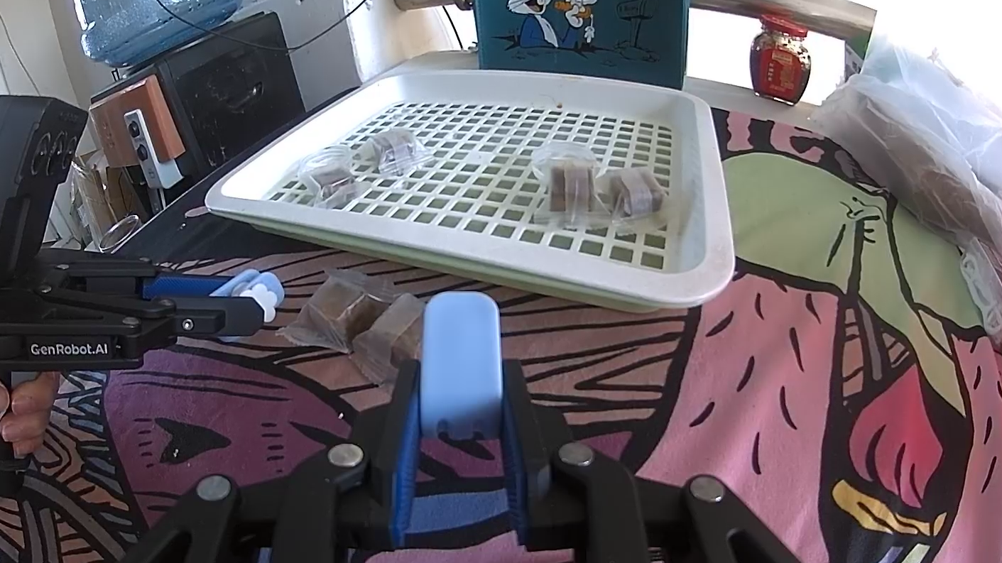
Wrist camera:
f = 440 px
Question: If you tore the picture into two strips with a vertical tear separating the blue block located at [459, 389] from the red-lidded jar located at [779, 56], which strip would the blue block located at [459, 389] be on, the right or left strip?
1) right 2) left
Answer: 2) left

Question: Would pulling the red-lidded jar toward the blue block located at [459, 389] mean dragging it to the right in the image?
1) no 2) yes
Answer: 1) no

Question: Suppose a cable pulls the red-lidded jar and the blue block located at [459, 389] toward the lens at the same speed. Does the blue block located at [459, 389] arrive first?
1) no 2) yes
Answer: 2) yes

